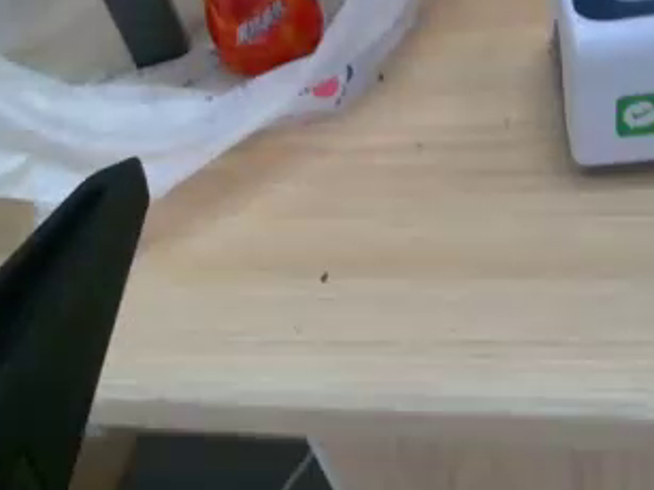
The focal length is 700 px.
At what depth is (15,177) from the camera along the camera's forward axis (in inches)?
12.32

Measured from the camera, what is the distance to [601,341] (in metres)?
0.226

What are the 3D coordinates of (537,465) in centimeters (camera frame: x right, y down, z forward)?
(7.4, 7.7, 24.5)

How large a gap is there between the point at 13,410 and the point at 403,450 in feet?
0.629

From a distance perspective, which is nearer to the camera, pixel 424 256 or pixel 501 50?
pixel 424 256

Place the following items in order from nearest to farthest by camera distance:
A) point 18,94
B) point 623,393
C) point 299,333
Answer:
point 623,393 → point 299,333 → point 18,94

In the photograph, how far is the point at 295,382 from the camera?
246mm

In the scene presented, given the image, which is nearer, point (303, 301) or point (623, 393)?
point (623, 393)

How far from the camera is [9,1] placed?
43.4 cm

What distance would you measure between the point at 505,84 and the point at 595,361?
0.154 meters

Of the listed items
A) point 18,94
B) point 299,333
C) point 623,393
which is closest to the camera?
point 623,393

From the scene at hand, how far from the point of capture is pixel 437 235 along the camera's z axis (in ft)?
0.894

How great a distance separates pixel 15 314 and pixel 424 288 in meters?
0.183

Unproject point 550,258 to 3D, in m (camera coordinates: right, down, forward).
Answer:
(0.082, 0.005, 0.252)

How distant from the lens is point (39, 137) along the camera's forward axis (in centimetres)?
31.9

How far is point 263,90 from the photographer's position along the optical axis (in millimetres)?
323

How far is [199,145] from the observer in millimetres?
308

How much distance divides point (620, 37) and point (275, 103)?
14.9 centimetres

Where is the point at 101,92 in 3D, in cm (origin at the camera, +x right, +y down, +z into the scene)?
(-11.4, -7.8, 35.9)

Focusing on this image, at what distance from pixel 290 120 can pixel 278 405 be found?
0.510ft

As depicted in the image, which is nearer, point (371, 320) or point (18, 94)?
point (371, 320)

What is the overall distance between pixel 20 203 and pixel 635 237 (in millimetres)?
286

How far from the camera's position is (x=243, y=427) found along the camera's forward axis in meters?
0.252
